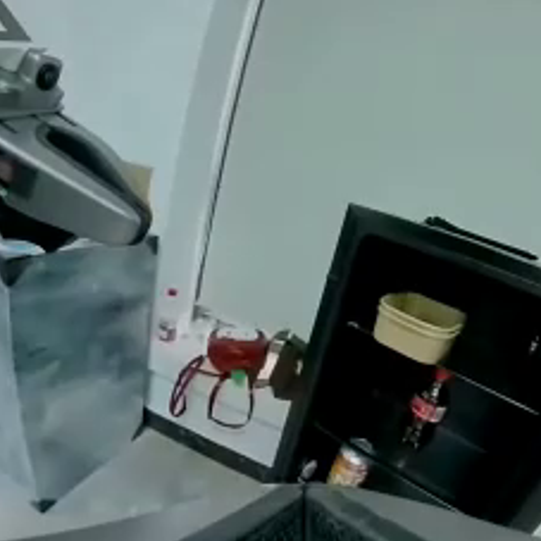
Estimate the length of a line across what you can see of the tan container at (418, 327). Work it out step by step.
True span: about 11.8 cm
Edge pixels: (377, 311), (455, 342)
Span in pixels = sqrt((455 - 377)^2 + (342 - 311)^2) = 84 px
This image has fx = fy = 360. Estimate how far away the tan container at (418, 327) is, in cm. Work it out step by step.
Distance = focal length * true span / span in pixels = 360 * 11.8 / 84 = 50.6 cm
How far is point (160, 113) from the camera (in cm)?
105.5
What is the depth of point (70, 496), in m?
0.989
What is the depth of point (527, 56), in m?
0.918
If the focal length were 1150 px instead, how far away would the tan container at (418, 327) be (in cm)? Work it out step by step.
Distance = focal length * true span / span in pixels = 1150 * 11.8 / 84 = 161.5 cm
